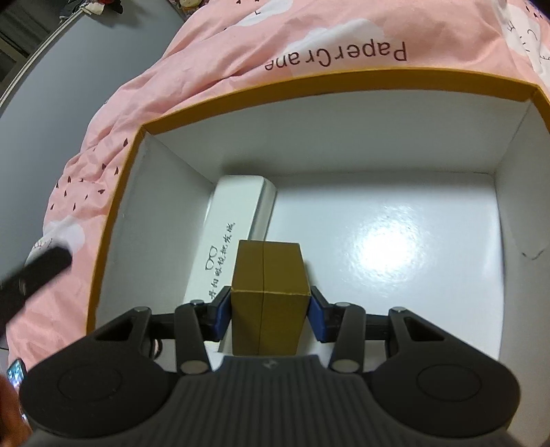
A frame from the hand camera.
Check whether the distance from the camera to the spot at pixel (480, 151) is below 9 centimetres. Return JSON.
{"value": false}
In terms of depth, which comes first from the camera: the spot at pixel (284, 70) or the spot at pixel (146, 155)? Return JSON.
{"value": "spot at pixel (146, 155)"}
What distance is there between the spot at pixel (146, 155) and the spot at pixel (446, 144)? (Unit: centimeters) Return JSON.
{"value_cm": 23.7}
Based on this photo, what's the distance between the spot at pixel (284, 70) and the spot at pixel (380, 330)? (Unit: centimeters) Return JSON.
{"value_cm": 29.8}
What is the distance between the camera and the spot at pixel (435, 149)? (Unit: centimeters) Return JSON.
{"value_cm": 15.9}
